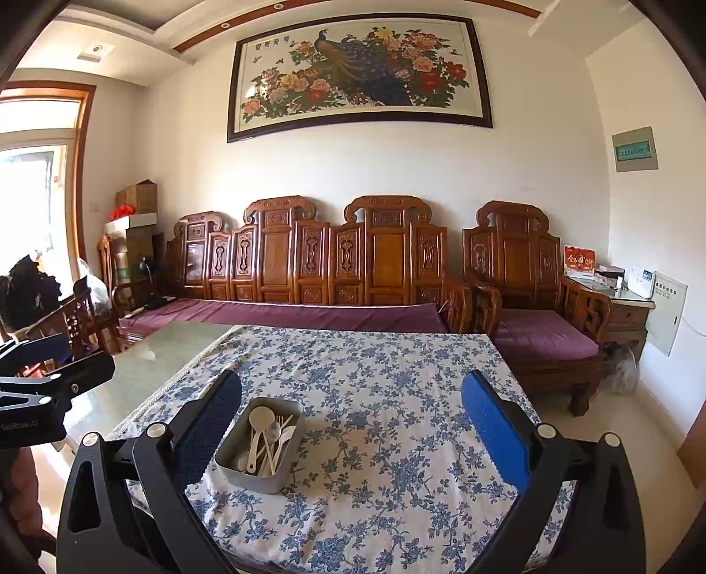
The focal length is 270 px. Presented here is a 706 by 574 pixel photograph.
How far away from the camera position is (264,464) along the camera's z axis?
414 mm

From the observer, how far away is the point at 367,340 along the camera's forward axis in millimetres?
924

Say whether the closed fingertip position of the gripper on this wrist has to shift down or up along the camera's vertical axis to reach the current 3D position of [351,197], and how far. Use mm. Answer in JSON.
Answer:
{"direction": "up", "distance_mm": 664}

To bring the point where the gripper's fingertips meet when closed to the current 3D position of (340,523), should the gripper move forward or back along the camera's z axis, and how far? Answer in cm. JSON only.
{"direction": "forward", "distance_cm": 18.1}

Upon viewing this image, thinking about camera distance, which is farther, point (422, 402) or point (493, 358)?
point (493, 358)

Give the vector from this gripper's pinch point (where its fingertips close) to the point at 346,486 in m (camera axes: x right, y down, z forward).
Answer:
(-0.010, 0.285, 0.254)

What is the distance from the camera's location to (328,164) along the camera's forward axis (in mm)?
1584

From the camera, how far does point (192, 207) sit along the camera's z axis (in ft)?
5.944

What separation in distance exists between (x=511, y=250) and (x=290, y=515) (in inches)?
66.43

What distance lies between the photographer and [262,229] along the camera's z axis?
1.715m

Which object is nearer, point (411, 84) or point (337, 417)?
point (337, 417)

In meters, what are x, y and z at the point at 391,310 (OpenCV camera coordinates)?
(0.220, 0.069, 1.498)

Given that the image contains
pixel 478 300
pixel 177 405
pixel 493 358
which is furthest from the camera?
pixel 478 300

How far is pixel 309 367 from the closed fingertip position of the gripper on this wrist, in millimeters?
672

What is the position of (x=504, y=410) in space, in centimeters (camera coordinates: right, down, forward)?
(5.5, 4.1, 8.1)

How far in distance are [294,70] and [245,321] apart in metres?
1.732

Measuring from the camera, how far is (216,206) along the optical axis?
177.9 cm

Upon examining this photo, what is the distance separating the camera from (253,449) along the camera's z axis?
42.3 cm

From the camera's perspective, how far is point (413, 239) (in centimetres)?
155.5

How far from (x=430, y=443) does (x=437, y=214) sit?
1.396 m

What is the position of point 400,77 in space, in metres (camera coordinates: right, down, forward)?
(0.317, -1.428, 1.307)

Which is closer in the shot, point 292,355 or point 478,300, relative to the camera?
point 292,355

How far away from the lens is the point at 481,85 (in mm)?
1219

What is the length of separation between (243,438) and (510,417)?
544 mm

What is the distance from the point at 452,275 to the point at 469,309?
1.619 feet

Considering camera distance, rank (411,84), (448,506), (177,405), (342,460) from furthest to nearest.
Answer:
(411,84) → (177,405) → (342,460) → (448,506)

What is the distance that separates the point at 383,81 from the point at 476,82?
62.5cm
